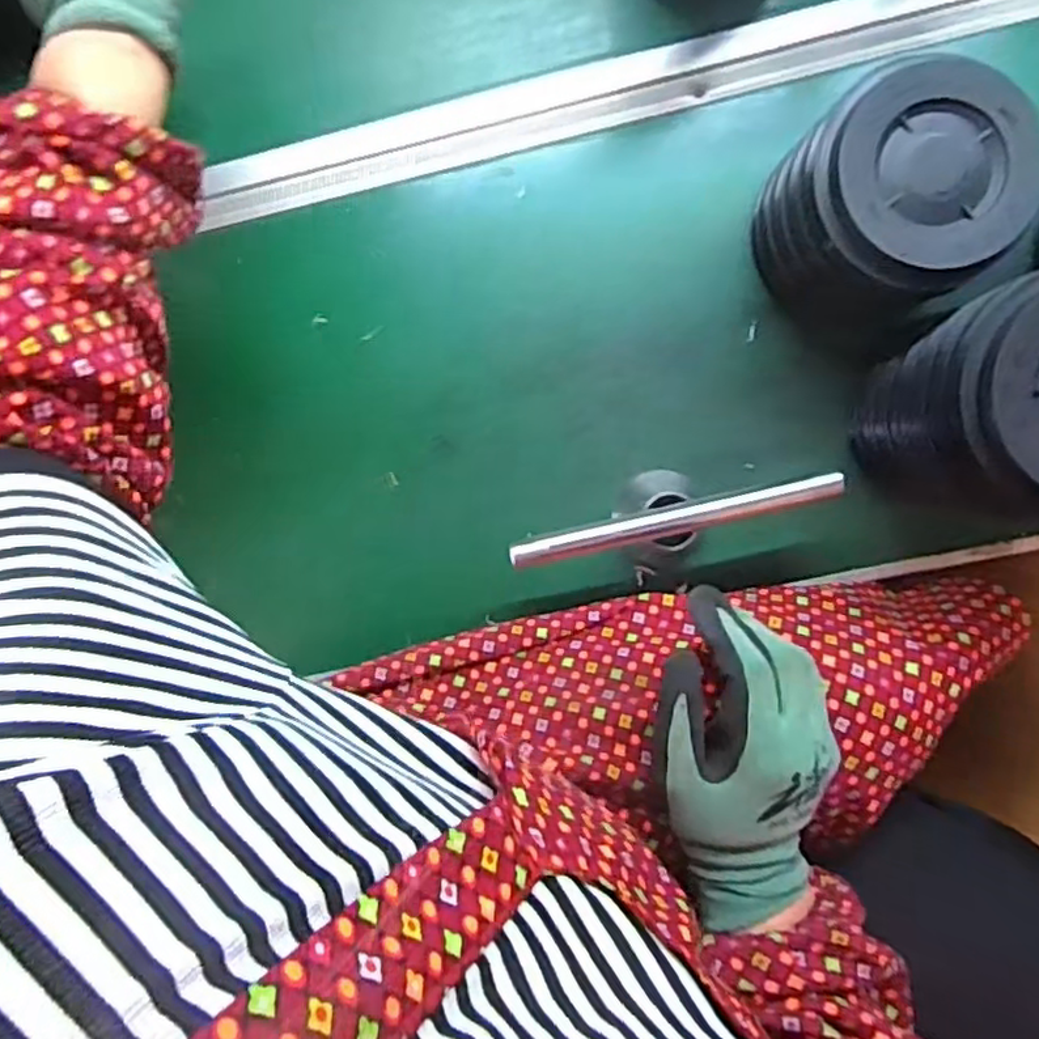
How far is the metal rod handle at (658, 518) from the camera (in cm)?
48.9
